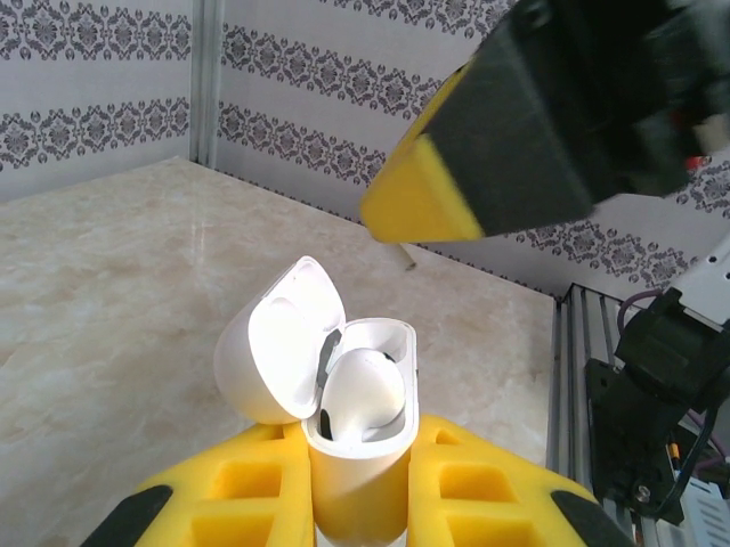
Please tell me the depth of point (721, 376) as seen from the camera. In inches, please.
About 14 in.
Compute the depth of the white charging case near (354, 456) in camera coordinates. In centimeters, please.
About 7 cm.
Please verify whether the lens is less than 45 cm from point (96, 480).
Yes.
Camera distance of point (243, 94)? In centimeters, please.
About 82 cm.
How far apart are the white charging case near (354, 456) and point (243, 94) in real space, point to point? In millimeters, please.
About 860 mm.
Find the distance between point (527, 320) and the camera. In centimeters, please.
About 60 cm.
